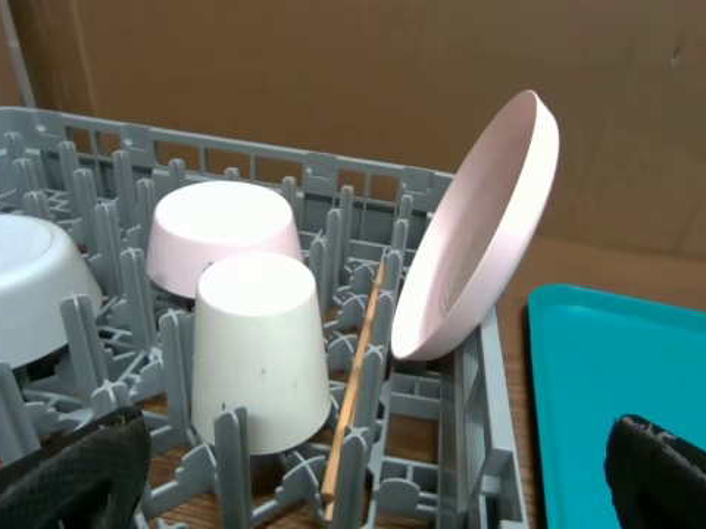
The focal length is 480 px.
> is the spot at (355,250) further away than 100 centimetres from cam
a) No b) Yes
a)
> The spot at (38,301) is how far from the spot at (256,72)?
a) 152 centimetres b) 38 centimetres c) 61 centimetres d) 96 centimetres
b)
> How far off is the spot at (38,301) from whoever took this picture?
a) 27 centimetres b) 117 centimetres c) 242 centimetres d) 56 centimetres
a)
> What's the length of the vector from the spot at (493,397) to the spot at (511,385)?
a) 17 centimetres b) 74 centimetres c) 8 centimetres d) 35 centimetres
a)
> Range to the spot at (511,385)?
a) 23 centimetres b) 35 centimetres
b)
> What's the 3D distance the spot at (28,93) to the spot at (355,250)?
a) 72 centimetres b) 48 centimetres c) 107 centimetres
b)
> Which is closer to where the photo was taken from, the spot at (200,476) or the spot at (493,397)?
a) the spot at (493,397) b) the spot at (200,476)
a)
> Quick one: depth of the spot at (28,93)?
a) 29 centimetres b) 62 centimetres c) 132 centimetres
b)
